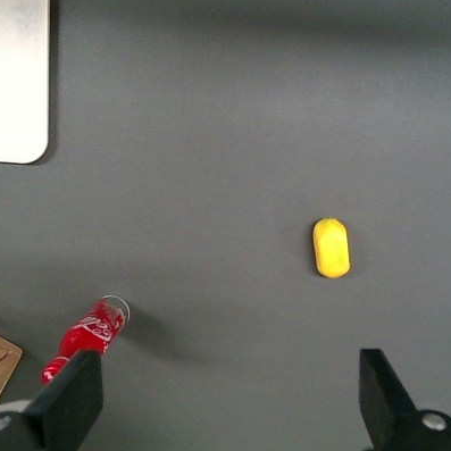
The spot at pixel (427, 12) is 0.0 cm above the table.
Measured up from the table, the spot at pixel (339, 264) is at 4.8 cm.
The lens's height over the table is 61.2 cm.
